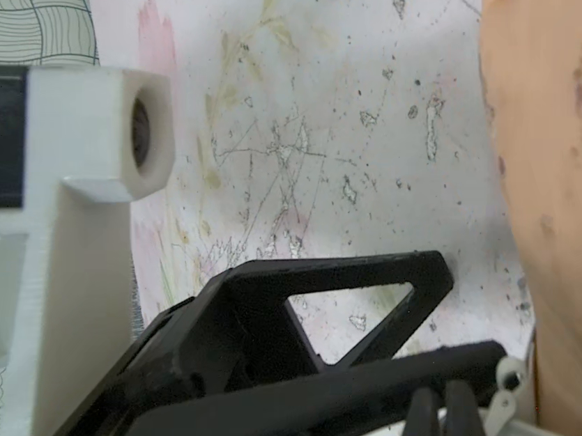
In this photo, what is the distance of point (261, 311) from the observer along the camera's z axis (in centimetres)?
18.6

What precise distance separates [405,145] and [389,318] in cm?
6.3

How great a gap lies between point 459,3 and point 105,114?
0.107 metres

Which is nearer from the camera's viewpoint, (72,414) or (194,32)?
(72,414)

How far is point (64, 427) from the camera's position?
13.5 cm

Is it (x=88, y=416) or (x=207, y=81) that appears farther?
(x=207, y=81)

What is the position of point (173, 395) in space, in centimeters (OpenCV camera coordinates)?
(-2.6, 4.1, 14.1)

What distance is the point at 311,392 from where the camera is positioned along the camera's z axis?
104mm

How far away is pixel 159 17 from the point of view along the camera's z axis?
1.434 feet

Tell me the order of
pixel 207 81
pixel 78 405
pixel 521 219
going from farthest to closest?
1. pixel 207 81
2. pixel 78 405
3. pixel 521 219

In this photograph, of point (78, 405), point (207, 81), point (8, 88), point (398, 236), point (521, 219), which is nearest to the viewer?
point (521, 219)

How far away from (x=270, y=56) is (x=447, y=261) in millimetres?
157

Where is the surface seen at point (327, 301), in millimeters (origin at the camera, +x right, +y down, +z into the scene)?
(22, 42, 268)

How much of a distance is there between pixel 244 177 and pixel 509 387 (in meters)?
0.256

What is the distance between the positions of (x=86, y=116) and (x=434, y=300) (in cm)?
12.2

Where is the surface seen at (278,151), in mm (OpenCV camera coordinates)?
(-5, -37, 287)

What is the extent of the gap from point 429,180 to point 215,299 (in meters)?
0.084

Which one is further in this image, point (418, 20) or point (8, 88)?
point (418, 20)

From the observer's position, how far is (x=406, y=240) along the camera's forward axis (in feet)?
0.647

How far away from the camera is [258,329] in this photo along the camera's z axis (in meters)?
0.188

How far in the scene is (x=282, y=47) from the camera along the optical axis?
25.8 cm

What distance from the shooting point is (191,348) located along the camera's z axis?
14.8 cm

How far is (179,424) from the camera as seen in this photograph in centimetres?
10.4
